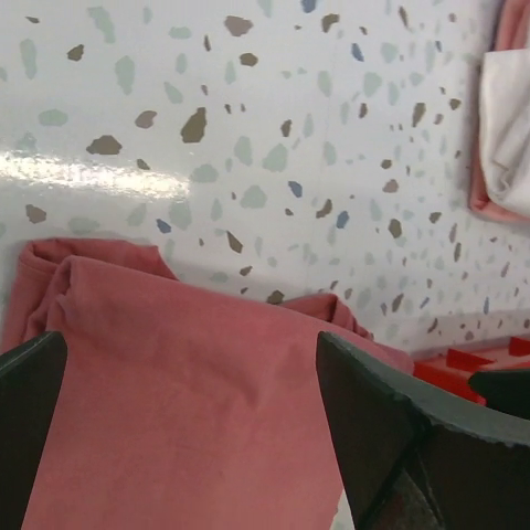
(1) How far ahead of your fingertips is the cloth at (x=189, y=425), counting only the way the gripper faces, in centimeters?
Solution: 1.7
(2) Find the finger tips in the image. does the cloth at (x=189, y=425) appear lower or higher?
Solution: lower
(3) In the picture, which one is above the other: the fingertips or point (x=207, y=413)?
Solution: the fingertips
